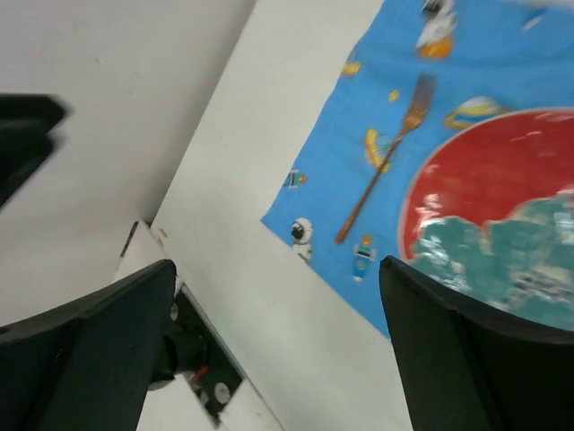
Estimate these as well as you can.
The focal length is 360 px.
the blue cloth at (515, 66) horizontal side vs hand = right
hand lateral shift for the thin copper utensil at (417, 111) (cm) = 14.3 to the right
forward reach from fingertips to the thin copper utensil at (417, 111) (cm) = 24.6
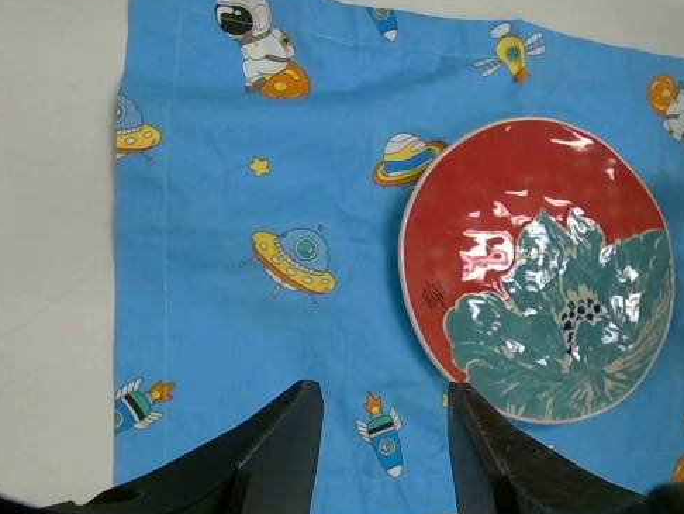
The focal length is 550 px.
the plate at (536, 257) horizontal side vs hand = right
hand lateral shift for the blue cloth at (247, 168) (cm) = 9.1 to the left
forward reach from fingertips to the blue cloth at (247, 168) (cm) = 21.6
